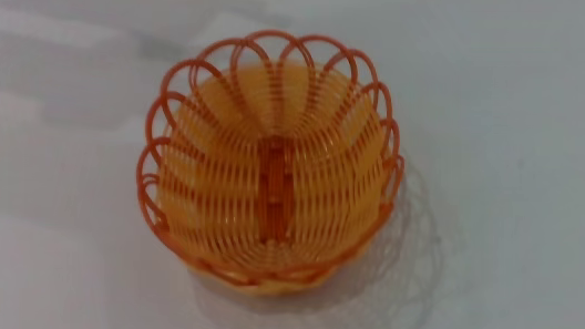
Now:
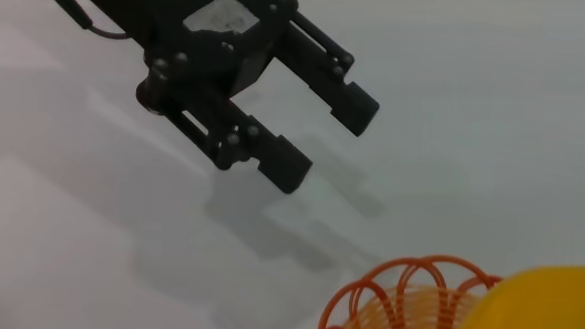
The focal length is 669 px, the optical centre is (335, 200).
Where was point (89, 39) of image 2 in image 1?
out of view
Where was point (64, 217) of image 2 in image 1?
out of view
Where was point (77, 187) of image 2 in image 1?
out of view
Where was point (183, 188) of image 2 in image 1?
[48, 56]
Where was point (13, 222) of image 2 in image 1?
out of view
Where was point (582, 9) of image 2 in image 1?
out of view
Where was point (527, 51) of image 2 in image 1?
out of view
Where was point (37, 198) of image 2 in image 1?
out of view
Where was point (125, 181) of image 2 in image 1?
out of view
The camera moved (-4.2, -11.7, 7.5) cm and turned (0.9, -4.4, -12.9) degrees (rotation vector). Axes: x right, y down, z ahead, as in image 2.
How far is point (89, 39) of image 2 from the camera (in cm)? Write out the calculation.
Match in image 1: out of view, so can't triangulate
Estimated depth ≈ 47.8 cm
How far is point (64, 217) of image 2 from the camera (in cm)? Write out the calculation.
Match in image 1: out of view, so can't triangulate
Estimated depth ≈ 36.0 cm
